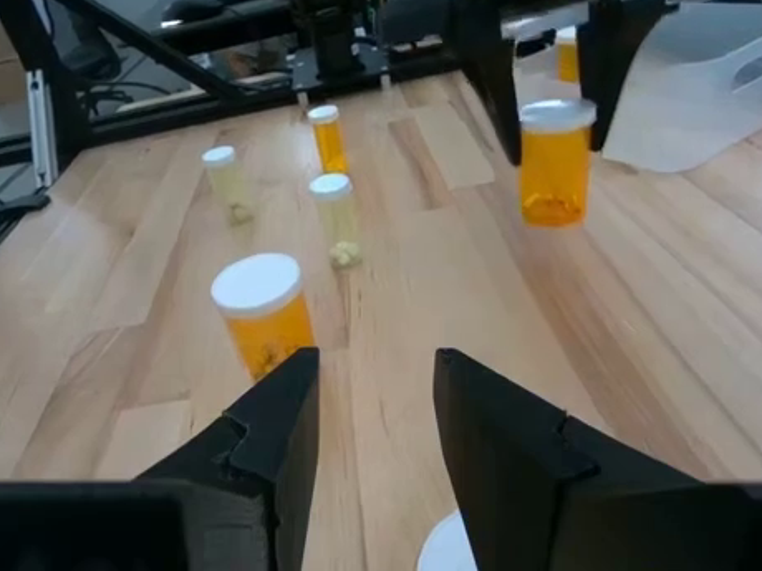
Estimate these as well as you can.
> Would pulling the round white cap near (555, 115) to the left bring it closer to the centre of the photo?
yes
> If this photo were flipped top to bottom, would the round white cap near (555, 115) appear to the left or right of the bottle near (330, 187)?
right
